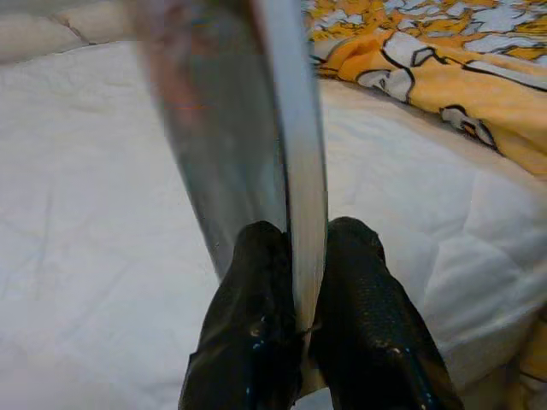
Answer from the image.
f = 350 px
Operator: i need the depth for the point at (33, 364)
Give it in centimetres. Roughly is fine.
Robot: The point at (33, 364) sits about 27 cm away.
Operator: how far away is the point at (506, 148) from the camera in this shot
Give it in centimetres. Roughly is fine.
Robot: Maybe 41 cm.
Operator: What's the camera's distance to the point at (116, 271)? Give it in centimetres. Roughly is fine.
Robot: Somewhere near 33 cm.
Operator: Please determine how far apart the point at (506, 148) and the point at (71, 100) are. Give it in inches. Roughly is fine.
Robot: About 30 in, straight-line.
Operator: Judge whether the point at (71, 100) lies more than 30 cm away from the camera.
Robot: yes
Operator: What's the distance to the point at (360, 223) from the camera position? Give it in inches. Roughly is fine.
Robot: Roughly 3 in from the viewpoint.
